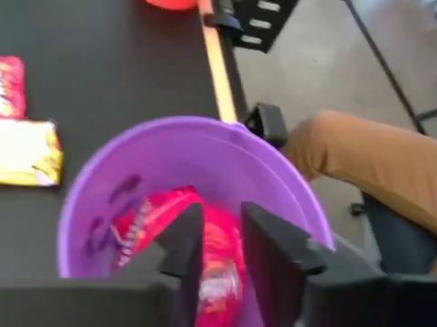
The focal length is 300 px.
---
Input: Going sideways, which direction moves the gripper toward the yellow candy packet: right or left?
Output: left
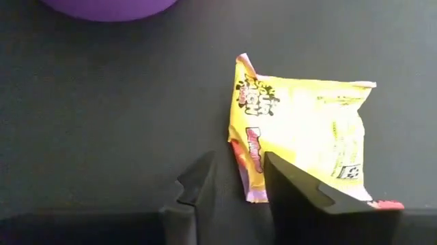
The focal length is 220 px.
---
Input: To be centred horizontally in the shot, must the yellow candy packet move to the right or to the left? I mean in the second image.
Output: left
